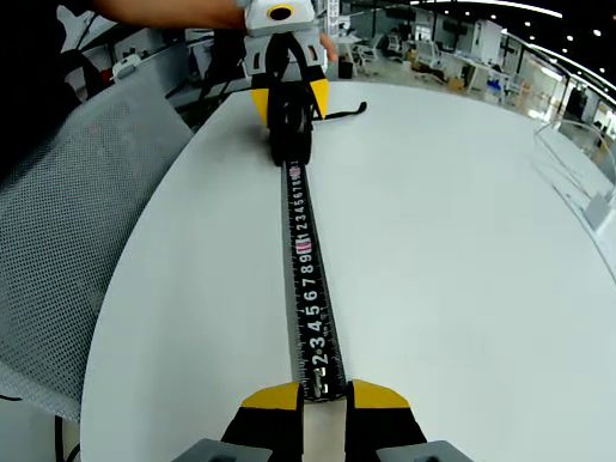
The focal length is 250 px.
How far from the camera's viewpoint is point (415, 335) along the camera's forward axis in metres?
0.140

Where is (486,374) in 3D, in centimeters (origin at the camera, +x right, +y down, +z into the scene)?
(11.4, 9.0, 11.4)

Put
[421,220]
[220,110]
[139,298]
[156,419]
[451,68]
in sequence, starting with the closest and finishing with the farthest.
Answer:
[156,419], [139,298], [421,220], [220,110], [451,68]

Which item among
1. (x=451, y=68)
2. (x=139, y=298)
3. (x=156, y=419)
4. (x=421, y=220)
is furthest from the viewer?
(x=451, y=68)

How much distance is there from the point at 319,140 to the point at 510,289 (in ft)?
0.897

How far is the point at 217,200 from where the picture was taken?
242mm

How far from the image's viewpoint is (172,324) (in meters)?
0.152

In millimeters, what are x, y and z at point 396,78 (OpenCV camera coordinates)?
(1328, -2456, 3317)

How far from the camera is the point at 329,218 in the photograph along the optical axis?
0.214 metres

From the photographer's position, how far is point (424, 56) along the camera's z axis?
11.551 ft

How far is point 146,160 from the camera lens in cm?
28.9

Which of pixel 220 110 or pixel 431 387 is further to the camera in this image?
pixel 220 110

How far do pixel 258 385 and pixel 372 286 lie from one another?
0.099 m

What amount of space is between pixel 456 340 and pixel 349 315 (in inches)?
2.94

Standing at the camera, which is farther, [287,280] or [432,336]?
[287,280]

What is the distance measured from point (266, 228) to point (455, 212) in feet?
0.581

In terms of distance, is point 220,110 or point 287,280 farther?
point 220,110

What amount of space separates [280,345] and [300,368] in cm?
2.8

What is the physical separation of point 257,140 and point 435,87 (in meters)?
4.126

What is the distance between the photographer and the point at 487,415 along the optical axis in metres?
0.094

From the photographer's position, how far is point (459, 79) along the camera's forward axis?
3312 mm

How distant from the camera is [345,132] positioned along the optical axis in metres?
0.334

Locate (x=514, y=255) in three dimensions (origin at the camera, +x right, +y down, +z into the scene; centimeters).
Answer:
(19.0, 1.8, 17.7)
